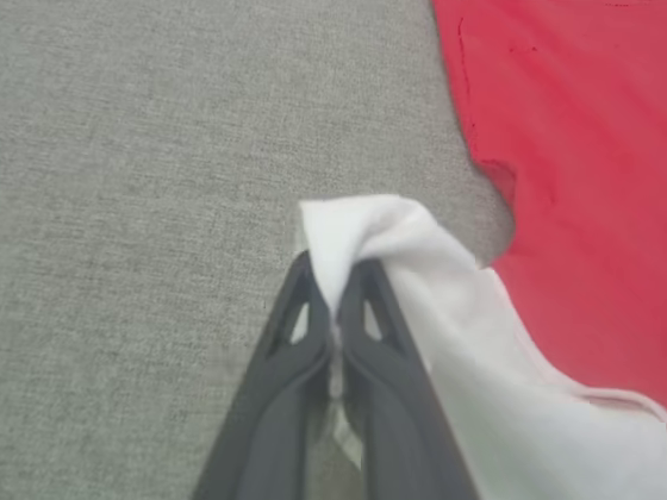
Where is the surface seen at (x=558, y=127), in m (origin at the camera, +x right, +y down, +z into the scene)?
(0.101, -0.055, 0.255)

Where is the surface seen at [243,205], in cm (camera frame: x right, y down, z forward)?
(-3.1, -1.6, 20.3)

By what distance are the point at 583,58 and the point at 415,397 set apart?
28.5cm

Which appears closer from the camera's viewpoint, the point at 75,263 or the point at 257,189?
the point at 75,263

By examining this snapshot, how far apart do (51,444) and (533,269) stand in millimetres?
153

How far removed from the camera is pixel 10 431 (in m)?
0.152

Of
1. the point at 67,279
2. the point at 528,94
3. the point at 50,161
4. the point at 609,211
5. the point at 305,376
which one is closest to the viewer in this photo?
the point at 305,376

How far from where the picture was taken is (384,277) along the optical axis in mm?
90

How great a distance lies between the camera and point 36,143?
0.673ft

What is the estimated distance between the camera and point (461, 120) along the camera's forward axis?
9.80 inches

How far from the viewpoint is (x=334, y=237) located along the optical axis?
0.300ft

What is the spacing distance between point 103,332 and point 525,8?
284 millimetres

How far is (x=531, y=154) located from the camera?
23.7 centimetres

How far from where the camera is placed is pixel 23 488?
0.146 metres

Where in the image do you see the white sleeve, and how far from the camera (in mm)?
(457, 314), 104 mm

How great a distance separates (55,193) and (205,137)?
0.183 ft

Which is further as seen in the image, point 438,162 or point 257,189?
point 438,162

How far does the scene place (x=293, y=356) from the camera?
0.249 ft
